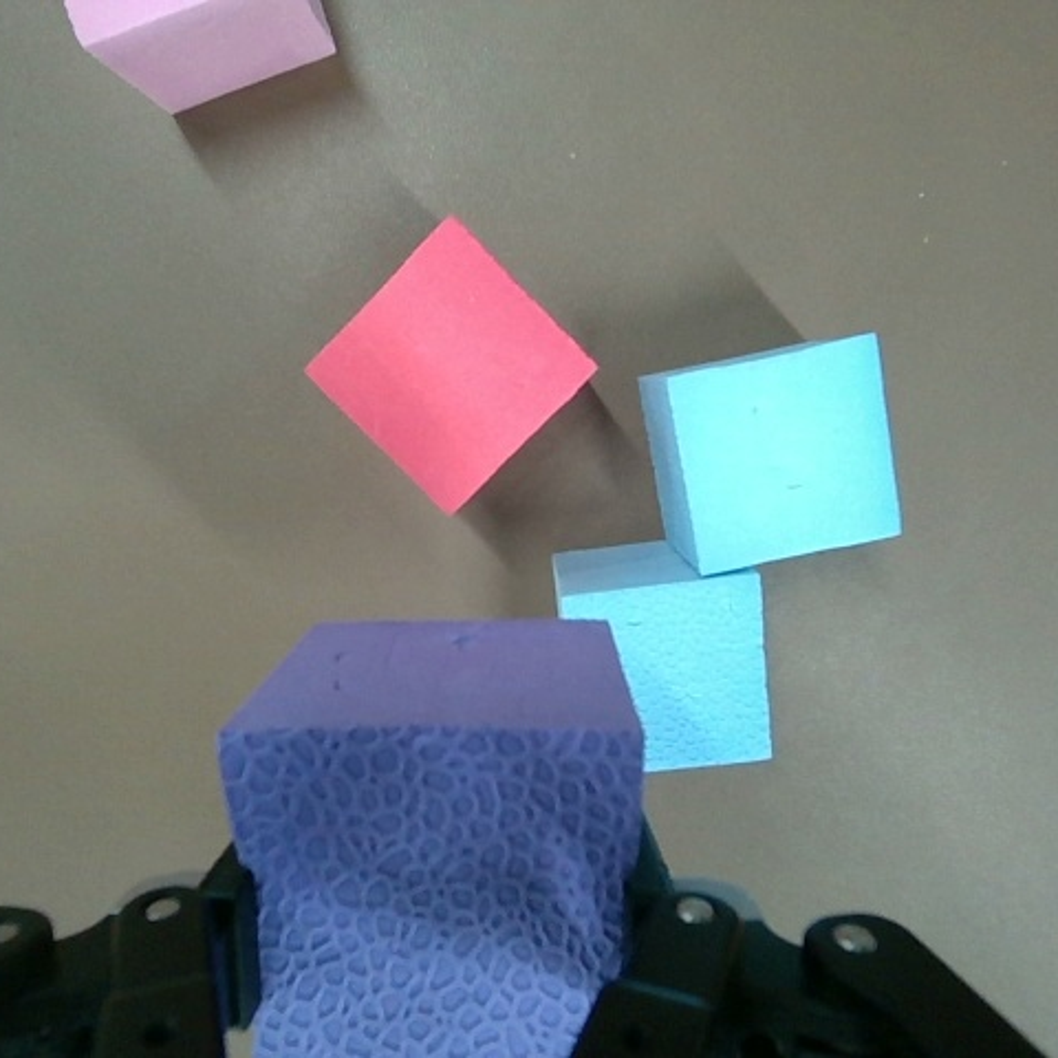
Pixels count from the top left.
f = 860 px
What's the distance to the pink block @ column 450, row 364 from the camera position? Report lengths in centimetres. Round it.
Roughly 24 cm.
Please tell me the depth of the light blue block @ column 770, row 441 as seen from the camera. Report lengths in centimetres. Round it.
Maybe 25 cm.
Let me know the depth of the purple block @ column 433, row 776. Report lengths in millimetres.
Maybe 123 mm.
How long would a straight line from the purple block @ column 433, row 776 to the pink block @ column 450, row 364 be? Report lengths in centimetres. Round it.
Best guess: 15 cm.
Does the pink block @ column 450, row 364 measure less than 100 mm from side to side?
Yes.
